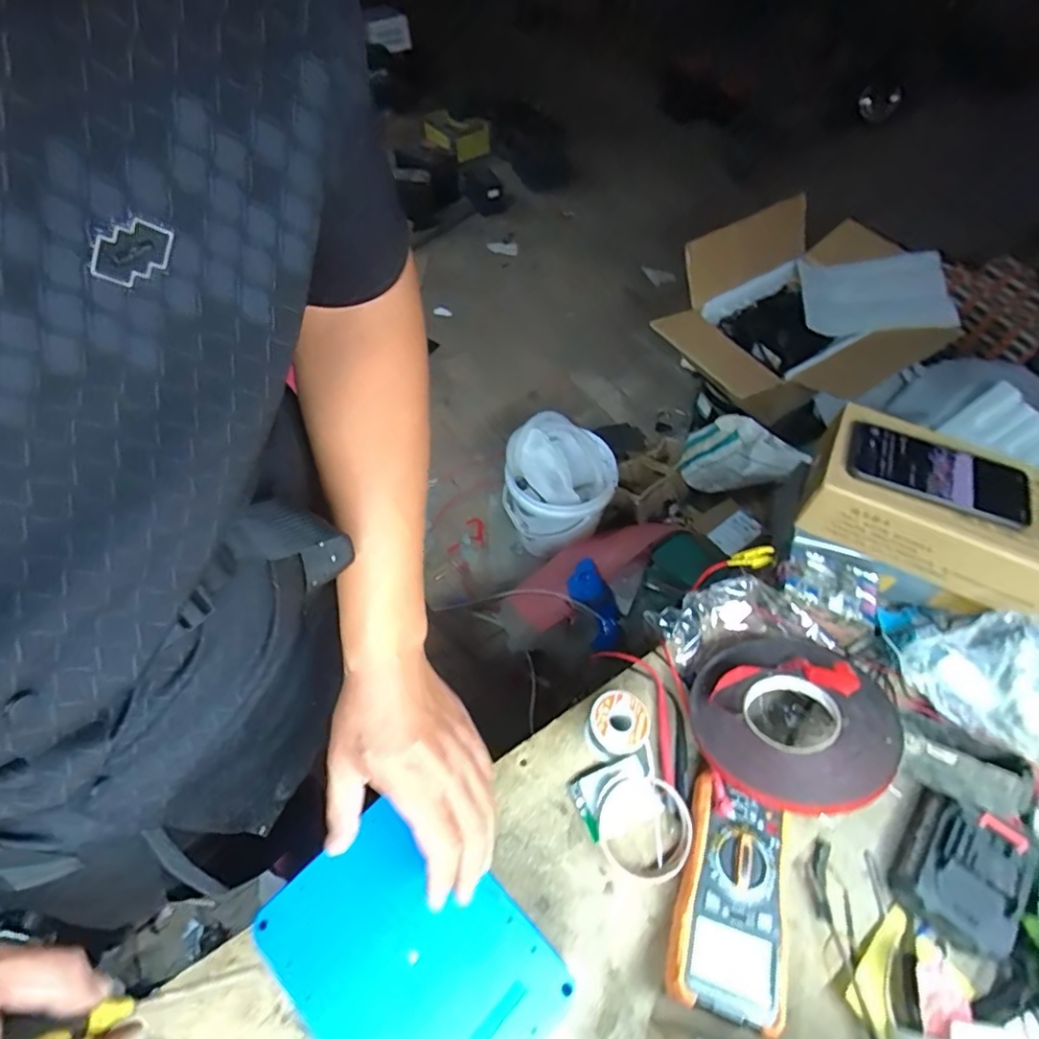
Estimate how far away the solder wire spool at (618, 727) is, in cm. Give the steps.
Edges: (618, 689), (618, 757)
True span ≈ 6.4 cm
Apparent span = 757 − 689 = 68 px
Focal length ≈ 570 px
Distance from the camera = focal length × true span / apparent span = 570 × 6.4 / 68 = 53.6 cm
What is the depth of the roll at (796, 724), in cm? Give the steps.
Edges: (690, 724), (902, 724)
True span ≈ 19.1 cm
Apparent span = 902 − 690 = 212 px
Distance from the camera = focal length × true span / apparent span = 570 × 19.1 / 212 = 51.4 cm
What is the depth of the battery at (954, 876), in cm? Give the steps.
Edges: (896, 848), (1025, 906)
True span ≈ 11.9 cm
Apparent span = √((1025 − 896)² + (906 − 848)²) = 141 px
Distance from the camera = focal length × true span / apparent span = 570 × 11.9 / 141 = 48.1 cm
